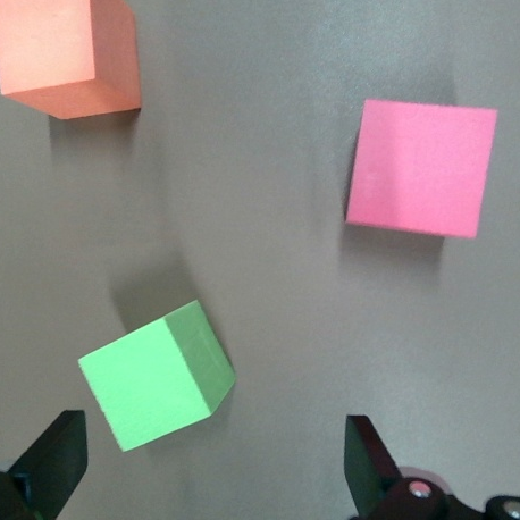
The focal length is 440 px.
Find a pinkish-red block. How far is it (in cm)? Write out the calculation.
Position in the image: (424, 154)
Endpoints: (356, 157), (485, 175)
Size in the image = sqrt((485 - 356)^2 + (175 - 157)^2) = 130 px
True size: about 6.0 cm
Depth = focal length * true size / size in the image = 440 * 6.0 / 130 = 20.3 cm
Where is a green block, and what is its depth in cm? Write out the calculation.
Position in the image: (158, 379)
Endpoints: (101, 409), (220, 349)
Size in the image = sqrt((220 - 101)^2 + (409 - 349)^2) = 133 px
True size: about 8.1 cm
Depth = focal length * true size / size in the image = 440 * 8.1 / 133 = 26.8 cm
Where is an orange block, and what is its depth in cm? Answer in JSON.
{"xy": [65, 44], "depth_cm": 23.5}
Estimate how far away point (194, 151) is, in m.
0.288
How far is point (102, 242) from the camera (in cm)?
30.7
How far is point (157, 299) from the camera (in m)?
0.303
